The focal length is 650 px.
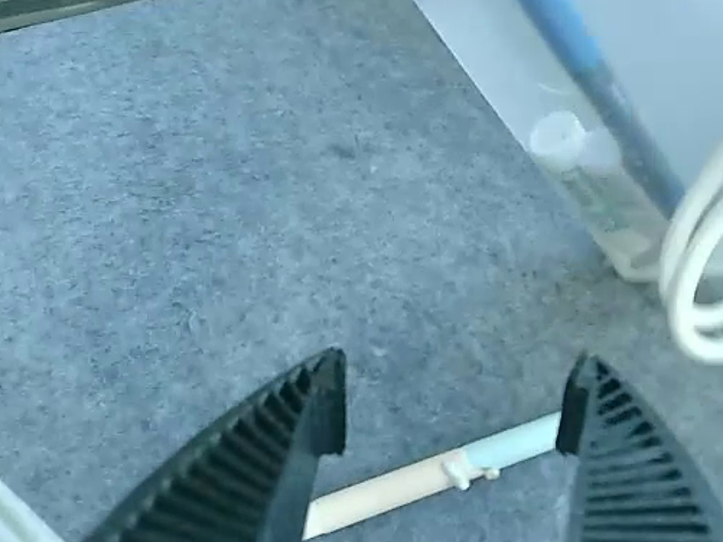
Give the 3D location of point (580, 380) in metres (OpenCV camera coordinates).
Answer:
(0.039, 0.019, 0.114)

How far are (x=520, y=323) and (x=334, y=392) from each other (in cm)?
18.7

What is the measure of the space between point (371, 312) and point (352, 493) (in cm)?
8.9

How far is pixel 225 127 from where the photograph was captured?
41.2 centimetres

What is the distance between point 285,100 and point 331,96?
0.101ft

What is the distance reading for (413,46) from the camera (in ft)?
1.55

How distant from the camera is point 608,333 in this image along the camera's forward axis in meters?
0.28

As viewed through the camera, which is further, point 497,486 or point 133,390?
point 133,390

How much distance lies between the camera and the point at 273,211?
356 mm

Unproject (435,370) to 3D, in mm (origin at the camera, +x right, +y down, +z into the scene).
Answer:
(32, 43, 279)

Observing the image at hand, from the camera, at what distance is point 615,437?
0.324ft

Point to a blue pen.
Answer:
(586, 58)

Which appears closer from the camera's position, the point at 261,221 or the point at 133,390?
the point at 133,390

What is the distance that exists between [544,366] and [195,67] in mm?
329

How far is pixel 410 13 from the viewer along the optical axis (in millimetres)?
506

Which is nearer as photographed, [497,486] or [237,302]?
[497,486]

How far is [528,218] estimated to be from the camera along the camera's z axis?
0.34m

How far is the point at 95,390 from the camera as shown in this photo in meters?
0.28
